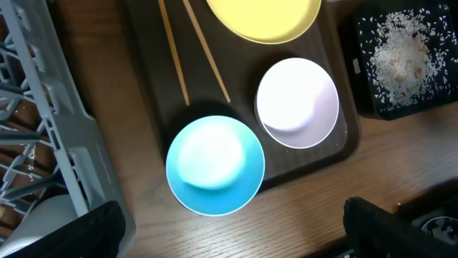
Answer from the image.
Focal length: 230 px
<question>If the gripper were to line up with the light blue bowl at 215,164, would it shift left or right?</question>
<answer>Left</answer>
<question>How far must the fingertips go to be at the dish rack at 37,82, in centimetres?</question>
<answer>20.0 cm</answer>
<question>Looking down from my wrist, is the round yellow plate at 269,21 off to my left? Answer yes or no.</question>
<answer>No</answer>
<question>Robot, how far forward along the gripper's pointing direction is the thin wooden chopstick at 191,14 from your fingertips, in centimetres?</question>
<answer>29.0 cm</answer>
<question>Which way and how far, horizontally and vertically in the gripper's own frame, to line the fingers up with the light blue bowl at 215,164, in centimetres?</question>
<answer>Left 2.0 cm / down 11.3 cm</answer>
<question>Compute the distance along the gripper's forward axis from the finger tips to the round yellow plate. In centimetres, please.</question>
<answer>31.3 cm</answer>
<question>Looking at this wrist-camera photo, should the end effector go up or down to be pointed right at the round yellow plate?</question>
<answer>Up</answer>
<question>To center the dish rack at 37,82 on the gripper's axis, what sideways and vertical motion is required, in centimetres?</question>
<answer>Left 16.0 cm / up 2.3 cm</answer>
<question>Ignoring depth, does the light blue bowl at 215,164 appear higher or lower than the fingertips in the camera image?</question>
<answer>Higher</answer>
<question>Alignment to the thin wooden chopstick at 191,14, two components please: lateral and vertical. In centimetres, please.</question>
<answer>Left 5.5 cm / up 7.4 cm</answer>
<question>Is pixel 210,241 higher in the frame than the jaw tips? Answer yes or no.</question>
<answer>No</answer>
